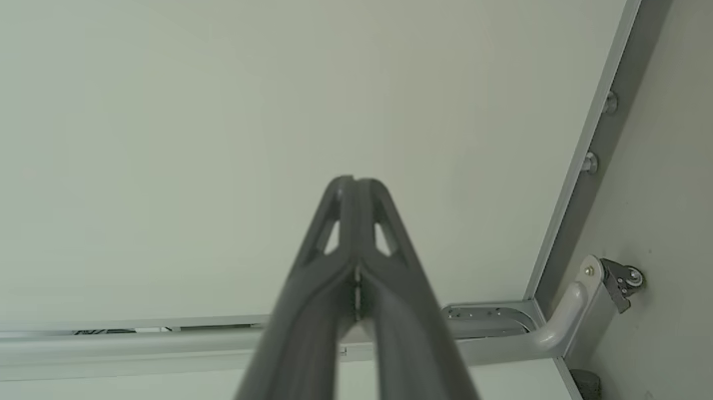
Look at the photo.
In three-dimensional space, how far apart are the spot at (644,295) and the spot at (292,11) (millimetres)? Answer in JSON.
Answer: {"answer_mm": 636}
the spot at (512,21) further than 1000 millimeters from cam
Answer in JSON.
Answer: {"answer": false}
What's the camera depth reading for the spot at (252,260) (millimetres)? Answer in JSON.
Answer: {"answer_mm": 825}
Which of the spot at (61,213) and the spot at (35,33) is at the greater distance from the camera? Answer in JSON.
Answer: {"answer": "spot at (61,213)"}
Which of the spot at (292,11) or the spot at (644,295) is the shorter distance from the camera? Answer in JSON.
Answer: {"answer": "spot at (292,11)"}
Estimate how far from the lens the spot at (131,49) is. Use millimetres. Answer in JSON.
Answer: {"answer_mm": 579}
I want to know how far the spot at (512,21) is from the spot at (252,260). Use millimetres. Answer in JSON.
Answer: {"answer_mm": 541}
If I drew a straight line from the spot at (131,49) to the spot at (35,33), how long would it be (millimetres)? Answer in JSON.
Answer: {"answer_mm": 111}
